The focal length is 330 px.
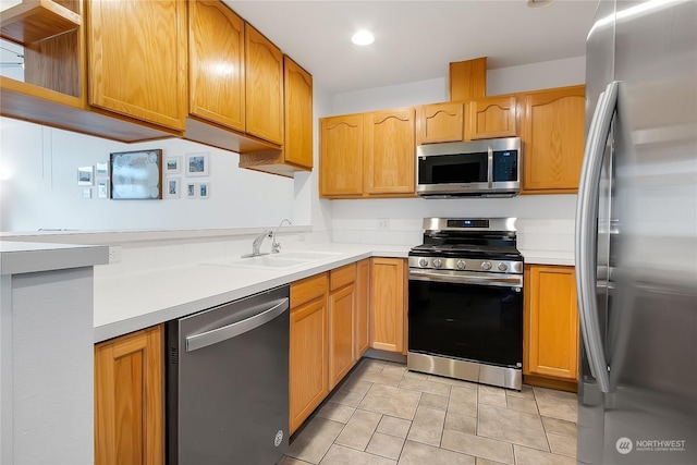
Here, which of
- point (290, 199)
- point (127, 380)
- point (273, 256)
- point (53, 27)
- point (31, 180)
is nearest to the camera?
point (127, 380)

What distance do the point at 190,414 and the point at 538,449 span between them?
1695 millimetres

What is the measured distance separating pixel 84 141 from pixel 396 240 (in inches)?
152

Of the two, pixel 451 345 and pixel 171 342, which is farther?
pixel 451 345

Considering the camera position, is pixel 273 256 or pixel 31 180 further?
pixel 31 180

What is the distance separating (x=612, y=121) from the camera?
0.68 meters

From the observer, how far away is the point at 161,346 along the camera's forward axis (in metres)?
1.00

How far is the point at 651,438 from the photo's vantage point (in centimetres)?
51

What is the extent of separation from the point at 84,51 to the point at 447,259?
2249 mm

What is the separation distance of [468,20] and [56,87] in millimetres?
2231

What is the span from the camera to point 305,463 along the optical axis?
5.21 feet

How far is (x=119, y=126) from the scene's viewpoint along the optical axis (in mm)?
1570

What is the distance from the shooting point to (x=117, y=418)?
34.0 inches

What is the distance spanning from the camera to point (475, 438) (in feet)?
5.82

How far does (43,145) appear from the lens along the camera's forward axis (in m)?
4.13

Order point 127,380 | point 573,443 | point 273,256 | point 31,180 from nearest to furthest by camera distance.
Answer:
point 127,380
point 573,443
point 273,256
point 31,180

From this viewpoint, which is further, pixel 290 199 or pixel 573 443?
pixel 290 199

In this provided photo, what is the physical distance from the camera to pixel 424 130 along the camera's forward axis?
2.79 metres

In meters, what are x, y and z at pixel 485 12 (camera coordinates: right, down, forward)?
(0.84, -1.35, 2.03)

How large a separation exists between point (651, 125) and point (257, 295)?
1.27 metres

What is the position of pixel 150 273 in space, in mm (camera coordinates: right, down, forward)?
(-958, 200, 1603)

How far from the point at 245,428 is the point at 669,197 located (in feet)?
4.69

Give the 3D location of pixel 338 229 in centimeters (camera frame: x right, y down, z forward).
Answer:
(-11, -3, 347)
